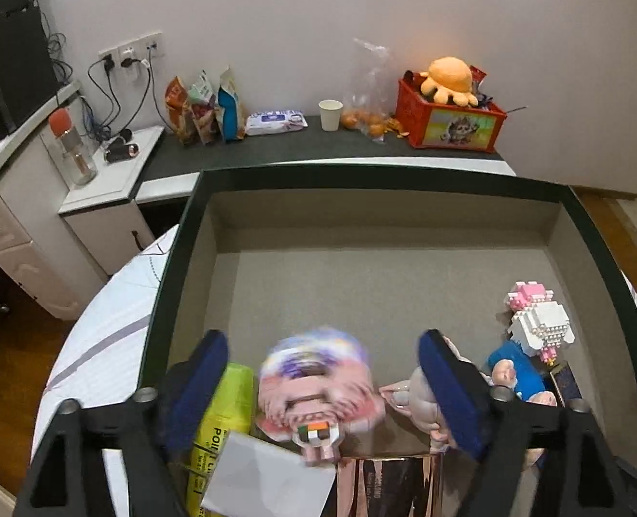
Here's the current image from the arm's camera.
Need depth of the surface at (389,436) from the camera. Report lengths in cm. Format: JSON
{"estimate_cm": 13.0}
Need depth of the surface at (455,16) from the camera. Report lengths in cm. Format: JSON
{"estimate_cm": 65.6}
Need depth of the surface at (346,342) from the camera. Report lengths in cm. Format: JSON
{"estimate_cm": 14.0}
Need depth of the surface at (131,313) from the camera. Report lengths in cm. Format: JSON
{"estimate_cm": 17.2}
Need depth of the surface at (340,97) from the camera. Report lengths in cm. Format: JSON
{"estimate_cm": 90.8}
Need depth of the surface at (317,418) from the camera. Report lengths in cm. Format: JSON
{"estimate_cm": 11.5}
